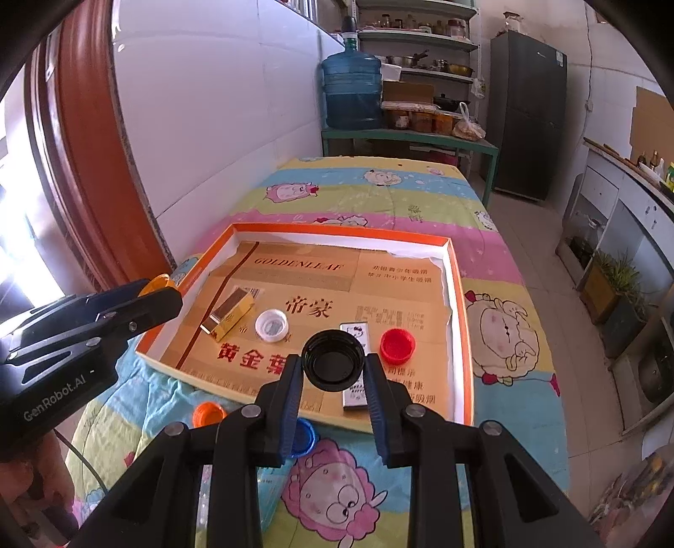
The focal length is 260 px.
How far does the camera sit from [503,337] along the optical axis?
0.739ft

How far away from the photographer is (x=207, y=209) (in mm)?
421

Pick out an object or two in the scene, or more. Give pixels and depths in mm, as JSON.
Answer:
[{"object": "black cap", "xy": [334, 366], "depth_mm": 123}, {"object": "cartoon-print cloth", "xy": [379, 198], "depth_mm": 448}]

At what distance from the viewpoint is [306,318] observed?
25.2 centimetres

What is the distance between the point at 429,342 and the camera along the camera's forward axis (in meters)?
0.226

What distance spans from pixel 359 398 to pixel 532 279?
1.298 metres

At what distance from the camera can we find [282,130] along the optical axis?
654mm

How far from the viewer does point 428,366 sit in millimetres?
210

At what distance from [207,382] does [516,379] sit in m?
0.271

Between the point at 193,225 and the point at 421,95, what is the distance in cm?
116.1

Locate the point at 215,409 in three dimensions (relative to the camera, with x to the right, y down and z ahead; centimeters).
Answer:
(-9.9, 9.6, 18.5)

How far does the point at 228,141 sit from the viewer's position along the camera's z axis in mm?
429

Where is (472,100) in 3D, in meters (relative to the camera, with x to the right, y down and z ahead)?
(1.132, -1.595, 1.450)

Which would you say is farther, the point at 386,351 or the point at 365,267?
the point at 365,267

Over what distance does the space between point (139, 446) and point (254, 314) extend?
0.608ft

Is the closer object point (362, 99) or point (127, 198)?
point (127, 198)

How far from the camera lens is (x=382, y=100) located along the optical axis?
94.1 cm

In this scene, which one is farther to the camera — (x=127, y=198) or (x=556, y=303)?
(x=556, y=303)
